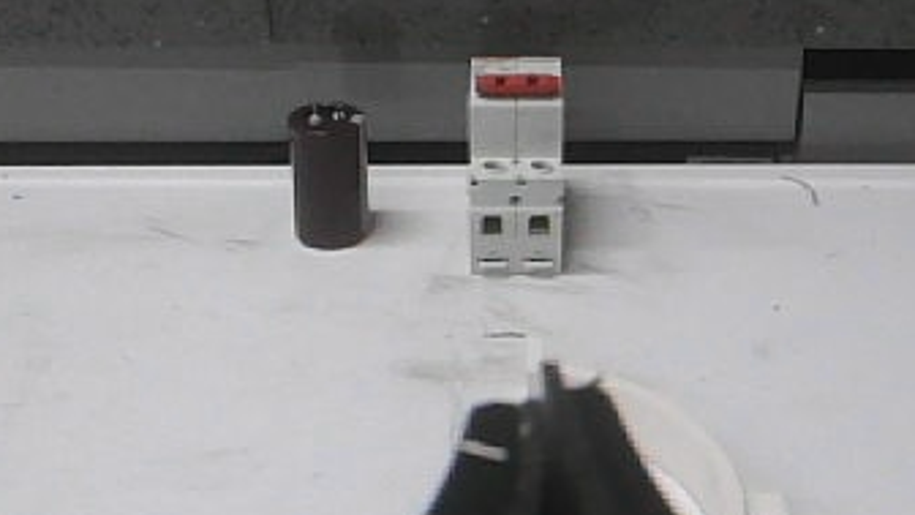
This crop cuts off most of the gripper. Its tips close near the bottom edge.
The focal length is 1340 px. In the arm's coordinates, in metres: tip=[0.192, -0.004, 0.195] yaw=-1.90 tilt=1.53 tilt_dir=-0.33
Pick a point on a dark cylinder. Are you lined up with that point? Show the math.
Dark cylinder: pixel (325, 175)
Going straight down, the gripper lands: below the image
Error right in the image ≈ -0.086 m
Error up in the image ≈ 0.373 m
Image right, in the arm's axes = (cos(yaw), sin(yaw)) = (cos(-1.90), sin(-1.90)) = (-0.323, -0.946)
Image up, in the arm's axes = (-sin(yaw), cos(yaw)) = (0.946, -0.323)
Move = error right × image right + error up × image up = -0.086 × (-0.323, -0.946) + 0.373 × (0.946, -0.323) = (0.381, -0.039) m
New position = tip + move = (0.192, -0.004) + (0.381, -0.039) = (0.573, -0.043) m
Length of the move = √(0.381² + (-0.039)²) = 0.383 m
Lined up (within 0.02 m)? 0.383 ≥ 0.02, so no
